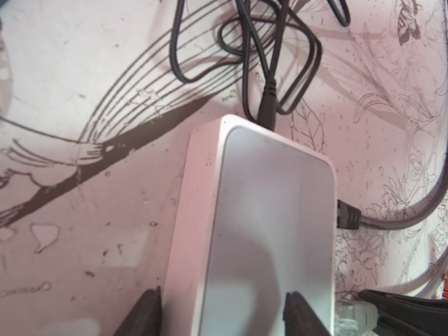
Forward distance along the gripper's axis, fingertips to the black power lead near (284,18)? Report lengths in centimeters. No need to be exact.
11cm
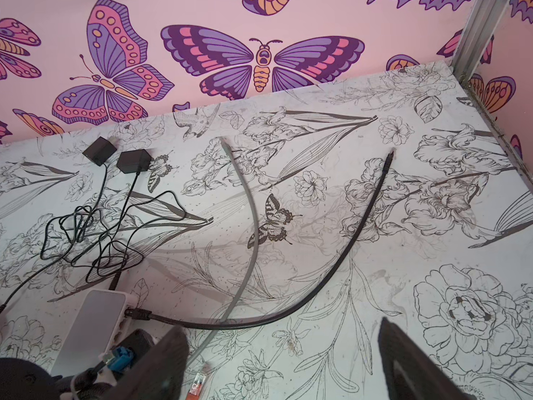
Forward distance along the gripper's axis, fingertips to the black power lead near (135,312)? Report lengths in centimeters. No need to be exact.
17cm
